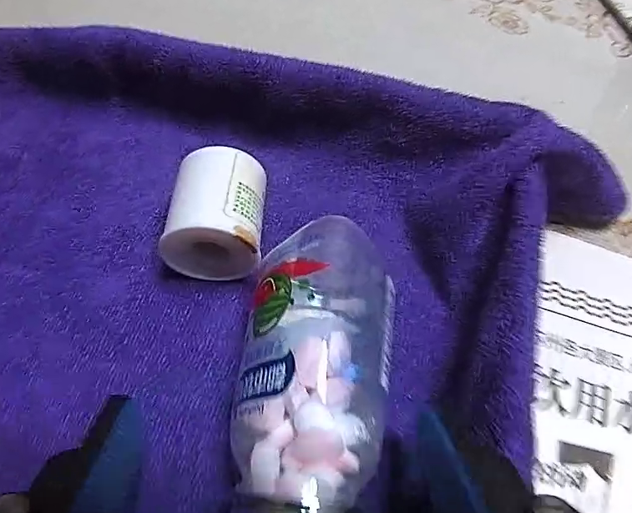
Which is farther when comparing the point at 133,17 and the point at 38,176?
the point at 133,17

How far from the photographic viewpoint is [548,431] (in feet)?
0.47

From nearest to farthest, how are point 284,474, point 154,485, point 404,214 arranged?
point 284,474, point 154,485, point 404,214

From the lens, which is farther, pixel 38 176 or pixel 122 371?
pixel 38 176

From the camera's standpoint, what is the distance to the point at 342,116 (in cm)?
17.0

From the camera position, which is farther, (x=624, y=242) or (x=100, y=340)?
(x=624, y=242)

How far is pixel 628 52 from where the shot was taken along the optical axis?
0.855 feet

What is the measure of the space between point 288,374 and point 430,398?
52mm

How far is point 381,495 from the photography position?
4.96 inches

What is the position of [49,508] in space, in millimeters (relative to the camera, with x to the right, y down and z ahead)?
(-43, 41, 68)

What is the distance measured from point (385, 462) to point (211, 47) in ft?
0.48

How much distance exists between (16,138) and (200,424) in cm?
14.6

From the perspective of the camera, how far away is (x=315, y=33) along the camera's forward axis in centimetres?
23.9

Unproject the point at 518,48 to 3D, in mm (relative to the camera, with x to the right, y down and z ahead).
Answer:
(109, -111, 246)

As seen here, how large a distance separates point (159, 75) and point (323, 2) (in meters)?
0.12

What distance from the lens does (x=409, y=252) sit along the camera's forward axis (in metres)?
0.17

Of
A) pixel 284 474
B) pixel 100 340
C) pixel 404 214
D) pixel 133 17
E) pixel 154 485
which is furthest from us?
pixel 133 17

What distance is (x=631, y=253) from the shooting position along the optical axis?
0.18 m

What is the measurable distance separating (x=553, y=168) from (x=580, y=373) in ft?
0.22

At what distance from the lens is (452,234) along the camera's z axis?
15.8cm

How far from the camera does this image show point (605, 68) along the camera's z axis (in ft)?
0.81

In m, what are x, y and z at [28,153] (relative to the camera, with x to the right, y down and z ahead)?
(-0.116, -0.043, 0.183)

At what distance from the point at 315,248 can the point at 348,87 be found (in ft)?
0.22
